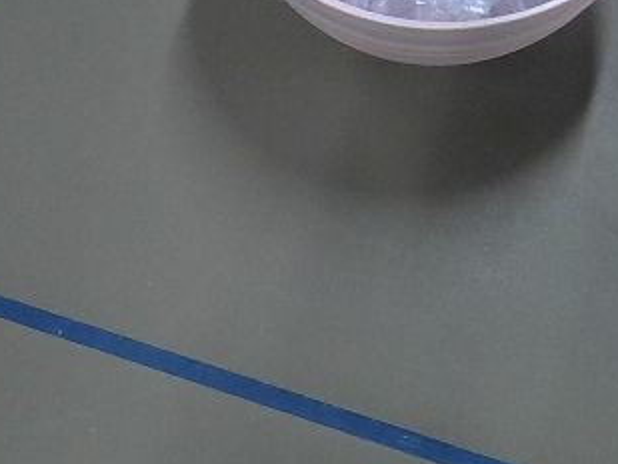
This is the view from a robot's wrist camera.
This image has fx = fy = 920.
distance from camera to the spot at pixel (93, 225)? Report lengths in centimetres. Roughly is fine.
44 cm.

Give the depth of the spot at pixel (207, 231) relative to the camera. Report lengths in centimetres. Roughly is fine.
44 cm.

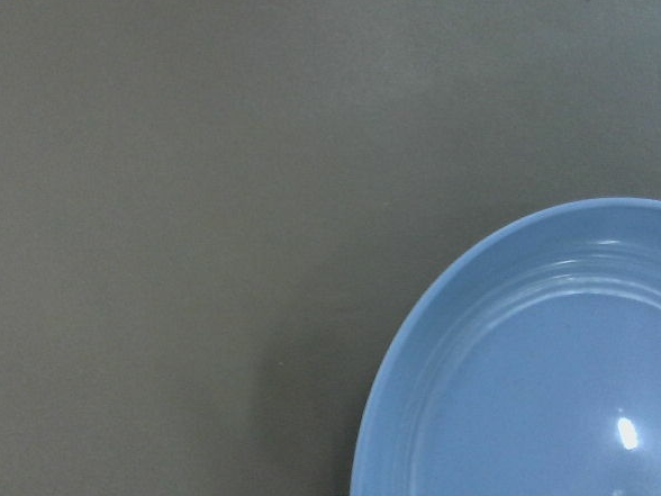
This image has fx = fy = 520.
distance from camera to the spot at pixel (513, 82)? Report lengths in centimetres. Roughly is fine.
22 cm.

Give the depth of the spot at pixel (105, 434) relative to the camera. Report lengths in centimetres. Roughly is fine.
16 cm.

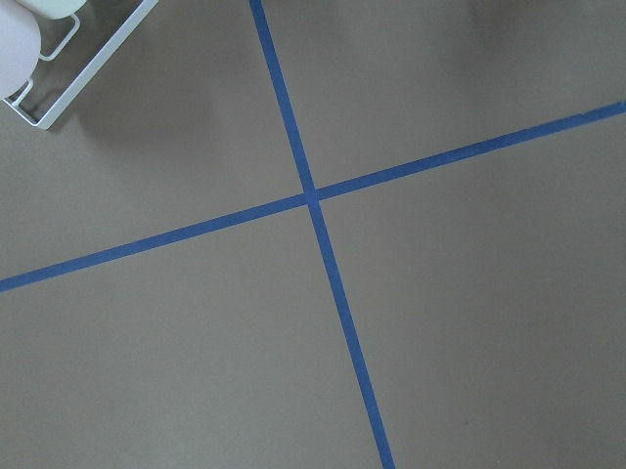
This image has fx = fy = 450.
distance from camera to the spot at pixel (508, 179)? Report lengths in centimetres. Roughly is fine.
37 cm.

Give the depth of the spot at pixel (575, 64) relative to the camera. Report lengths in centimetres. Roughly is fine.
37 cm.

